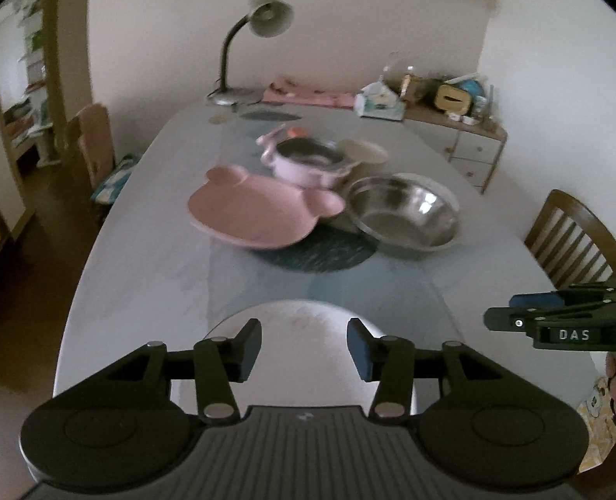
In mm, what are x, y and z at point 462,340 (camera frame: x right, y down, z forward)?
(191, 111, 310)

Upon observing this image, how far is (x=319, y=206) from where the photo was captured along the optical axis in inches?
17.50

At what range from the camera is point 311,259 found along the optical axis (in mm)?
384

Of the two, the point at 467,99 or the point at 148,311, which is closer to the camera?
the point at 148,311

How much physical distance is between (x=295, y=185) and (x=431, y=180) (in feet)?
1.086

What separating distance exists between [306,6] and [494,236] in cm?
109.5

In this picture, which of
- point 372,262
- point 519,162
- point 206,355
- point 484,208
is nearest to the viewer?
point 206,355

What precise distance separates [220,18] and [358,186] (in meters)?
0.993

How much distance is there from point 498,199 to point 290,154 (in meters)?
1.192

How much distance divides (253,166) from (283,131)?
21.8cm

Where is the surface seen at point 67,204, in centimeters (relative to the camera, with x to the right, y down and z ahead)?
(-124.5, -24.6, 110.9)

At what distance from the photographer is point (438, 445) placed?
0.145ft

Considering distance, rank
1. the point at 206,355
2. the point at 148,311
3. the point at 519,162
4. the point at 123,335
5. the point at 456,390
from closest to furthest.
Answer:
the point at 456,390
the point at 206,355
the point at 123,335
the point at 148,311
the point at 519,162

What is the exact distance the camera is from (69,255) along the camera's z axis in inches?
49.78

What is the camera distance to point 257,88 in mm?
1084

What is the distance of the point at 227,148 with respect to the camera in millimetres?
610

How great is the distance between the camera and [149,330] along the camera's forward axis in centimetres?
27.3

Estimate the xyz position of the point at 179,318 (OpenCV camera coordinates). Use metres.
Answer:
(-0.141, 0.075, 0.291)

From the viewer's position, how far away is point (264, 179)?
46.2 centimetres

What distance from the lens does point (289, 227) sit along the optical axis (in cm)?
41.7

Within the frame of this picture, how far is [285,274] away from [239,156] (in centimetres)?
34.2

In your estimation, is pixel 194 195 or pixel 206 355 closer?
pixel 206 355

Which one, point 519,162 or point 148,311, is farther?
point 519,162
